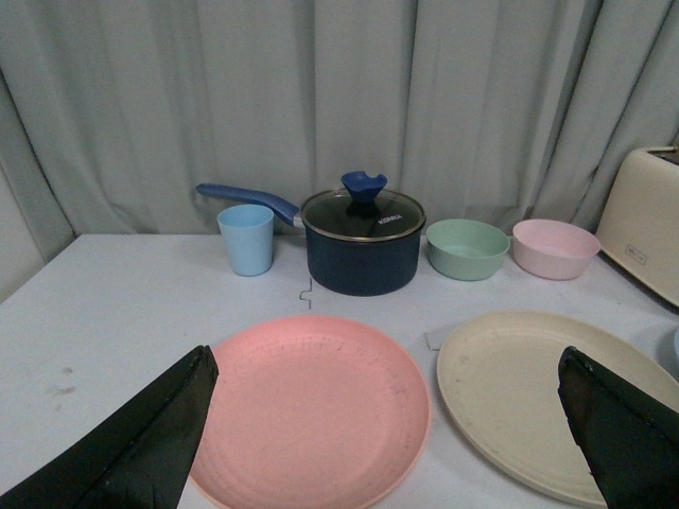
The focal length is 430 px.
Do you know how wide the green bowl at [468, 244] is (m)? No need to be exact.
Somewhere near 0.11 m.
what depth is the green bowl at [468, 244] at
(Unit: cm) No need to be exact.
It's 66 cm away.
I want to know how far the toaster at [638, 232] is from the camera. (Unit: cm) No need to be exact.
It's about 58 cm away.
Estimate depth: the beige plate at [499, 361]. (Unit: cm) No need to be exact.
About 45 cm.
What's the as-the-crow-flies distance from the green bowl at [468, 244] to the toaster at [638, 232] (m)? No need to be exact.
About 0.23 m.
